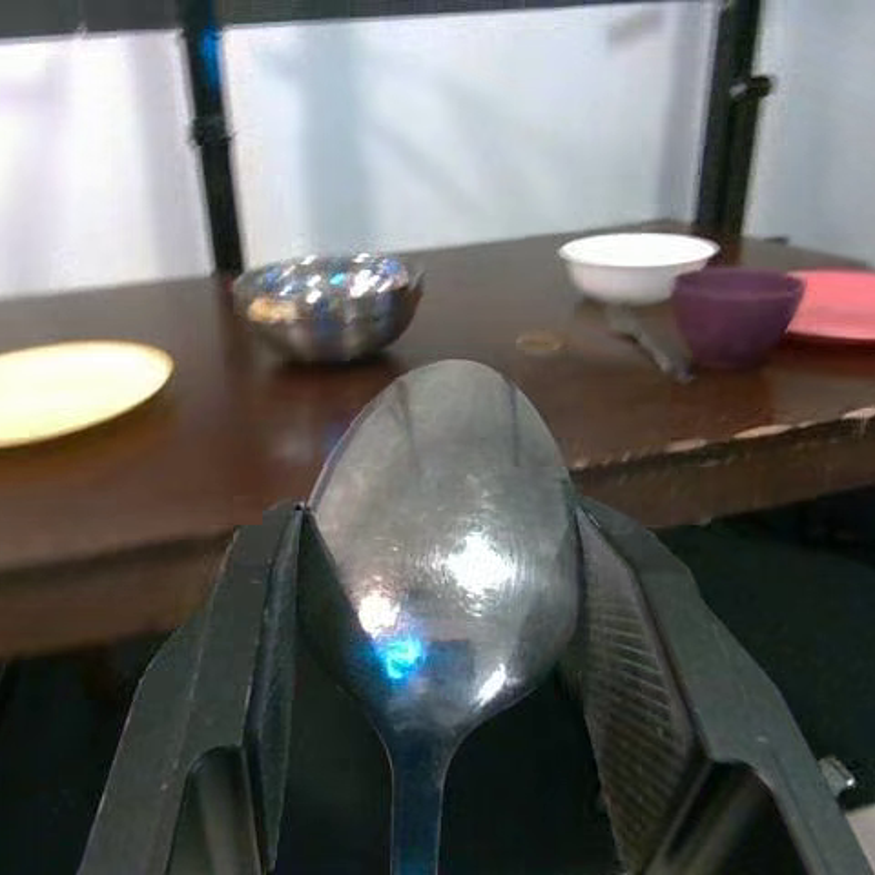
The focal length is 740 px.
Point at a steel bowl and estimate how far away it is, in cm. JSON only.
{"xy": [336, 308], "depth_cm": 59.1}
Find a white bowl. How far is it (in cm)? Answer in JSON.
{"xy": [618, 268], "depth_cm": 71.6}
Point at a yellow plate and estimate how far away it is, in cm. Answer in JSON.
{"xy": [28, 396], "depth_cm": 61.8}
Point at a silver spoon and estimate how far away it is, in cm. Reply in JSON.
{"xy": [442, 500], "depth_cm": 9.7}
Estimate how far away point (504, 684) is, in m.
0.087
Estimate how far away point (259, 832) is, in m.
0.070
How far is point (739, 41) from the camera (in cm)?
110.2
